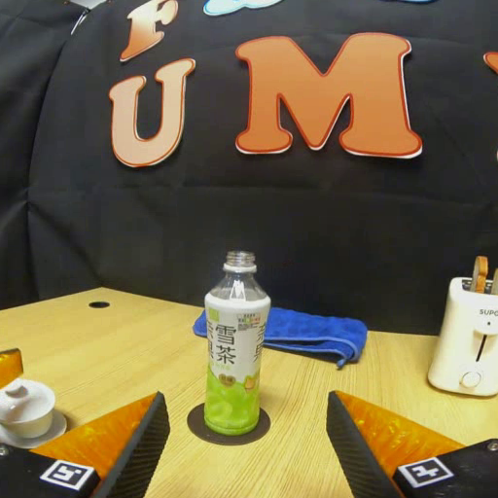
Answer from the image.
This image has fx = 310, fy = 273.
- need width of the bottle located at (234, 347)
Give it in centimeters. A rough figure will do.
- 5 centimeters
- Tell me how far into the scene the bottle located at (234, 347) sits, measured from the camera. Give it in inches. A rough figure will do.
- 10 inches
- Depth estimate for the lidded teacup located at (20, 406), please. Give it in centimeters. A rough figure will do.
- 20 centimeters
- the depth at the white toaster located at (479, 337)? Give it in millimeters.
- 288 millimeters
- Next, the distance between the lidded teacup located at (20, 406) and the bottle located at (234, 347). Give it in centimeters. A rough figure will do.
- 21 centimeters
